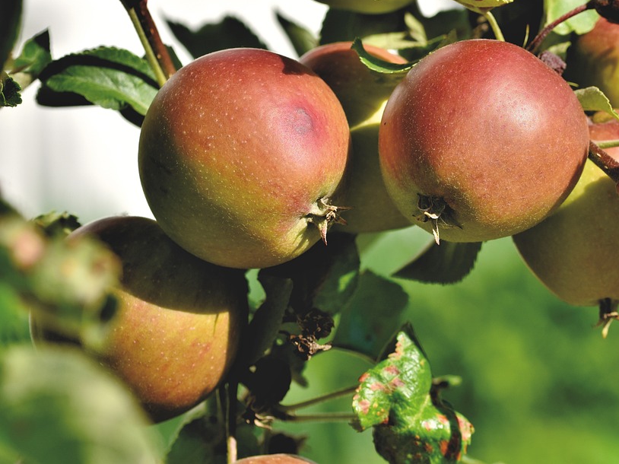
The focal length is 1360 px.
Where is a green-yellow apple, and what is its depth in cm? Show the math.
Location: (243, 157)
Edge pixels: (237, 266), (249, 50)
Size in pixels = sqrt((249 - 237)^2 + (266 - 50)^2) = 216 px
Real size: about 6.7 cm
Distance from the camera = focal length * real size / size in pixels = 1360 * 6.7 / 216 = 42.2 cm
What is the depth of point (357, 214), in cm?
46.6
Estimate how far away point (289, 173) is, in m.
0.415
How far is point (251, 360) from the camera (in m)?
0.462
